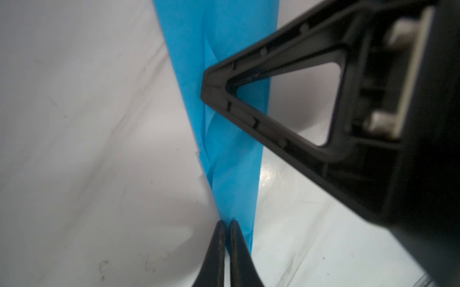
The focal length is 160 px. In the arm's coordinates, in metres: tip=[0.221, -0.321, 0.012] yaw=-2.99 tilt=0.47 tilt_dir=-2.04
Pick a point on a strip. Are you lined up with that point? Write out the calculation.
Strip: pixel (231, 161)
Going straight down, the gripper lands at: (224, 228)
Gap right in the image ≈ 0.004 m
Gap up in the image ≈ 0.039 m
Image right, in the arm's axes = (cos(yaw), sin(yaw)) = (cos(-2.99), sin(-2.99)) = (-0.989, -0.151)
Image up, in the arm's axes = (-sin(yaw), cos(yaw)) = (0.151, -0.989)
Move = gap right × image right + gap up × image up = 0.004 × (-0.989, -0.151) + 0.039 × (0.151, -0.989) = (0.002, -0.039) m
Goal = tip + move = (0.221, -0.321) + (0.002, -0.039) = (0.223, -0.360) m
Length of the move = √(0.002² + (-0.039)²) = 0.039 m
Lined up (within 0.02 m)? 0.039 ≥ 0.02, so no
